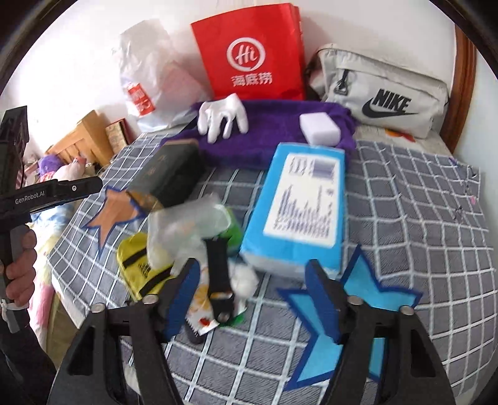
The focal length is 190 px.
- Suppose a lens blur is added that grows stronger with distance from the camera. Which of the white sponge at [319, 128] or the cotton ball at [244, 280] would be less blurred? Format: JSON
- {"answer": "the cotton ball"}
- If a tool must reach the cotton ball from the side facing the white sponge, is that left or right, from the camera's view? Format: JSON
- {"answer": "right"}
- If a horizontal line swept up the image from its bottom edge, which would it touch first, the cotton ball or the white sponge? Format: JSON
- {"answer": "the cotton ball"}
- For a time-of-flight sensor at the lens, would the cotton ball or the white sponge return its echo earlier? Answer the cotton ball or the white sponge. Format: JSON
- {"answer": "the cotton ball"}
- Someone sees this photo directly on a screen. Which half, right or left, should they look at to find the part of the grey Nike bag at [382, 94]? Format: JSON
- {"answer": "right"}
